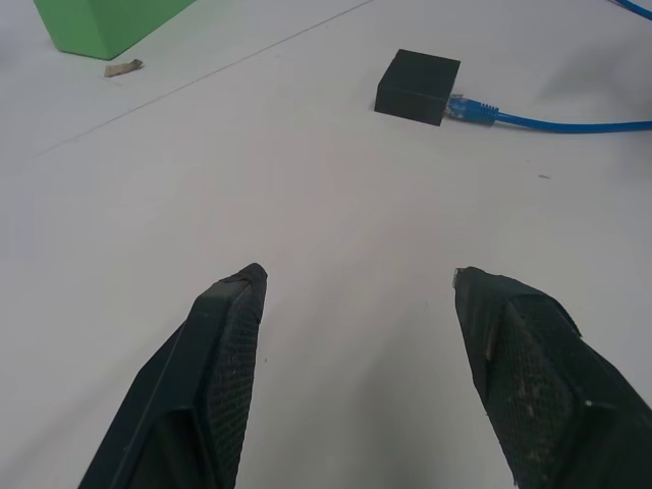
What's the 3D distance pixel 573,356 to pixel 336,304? 10.1 centimeters.
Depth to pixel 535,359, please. 6.5 centimeters.
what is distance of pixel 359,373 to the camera 13.6 centimeters.
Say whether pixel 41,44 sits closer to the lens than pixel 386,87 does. No.
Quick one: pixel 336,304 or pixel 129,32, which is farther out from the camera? Pixel 129,32.
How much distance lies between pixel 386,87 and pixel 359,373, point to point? 17.8 centimeters.
